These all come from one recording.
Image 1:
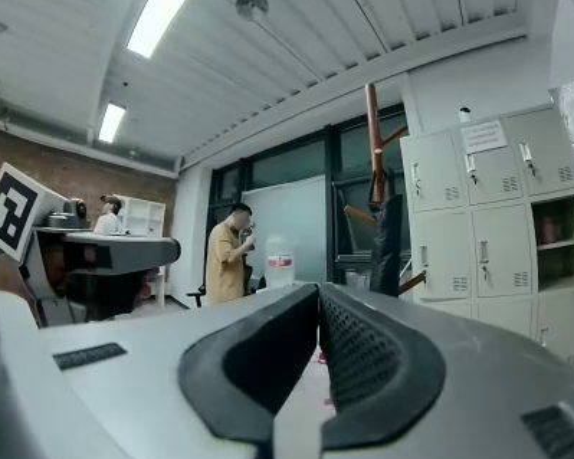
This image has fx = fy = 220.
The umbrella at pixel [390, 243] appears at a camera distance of 43 cm.
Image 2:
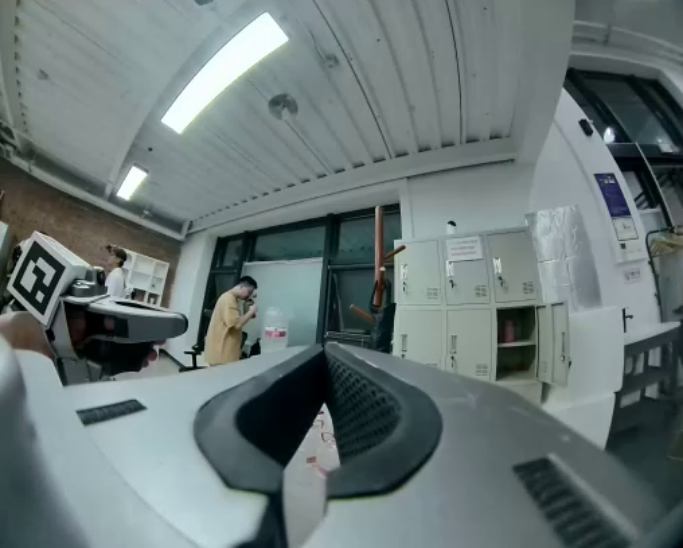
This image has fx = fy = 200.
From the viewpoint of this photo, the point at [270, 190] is 263 cm away.
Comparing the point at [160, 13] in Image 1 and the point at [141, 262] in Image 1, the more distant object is the point at [160, 13] in Image 1.
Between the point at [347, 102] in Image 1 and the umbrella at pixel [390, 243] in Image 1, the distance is 195 cm.
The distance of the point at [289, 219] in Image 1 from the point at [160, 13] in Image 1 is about 238 cm.
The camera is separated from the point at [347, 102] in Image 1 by 185 cm.
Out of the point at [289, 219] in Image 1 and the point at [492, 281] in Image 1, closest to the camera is the point at [492, 281] in Image 1.
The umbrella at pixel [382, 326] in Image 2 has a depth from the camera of 59 cm.
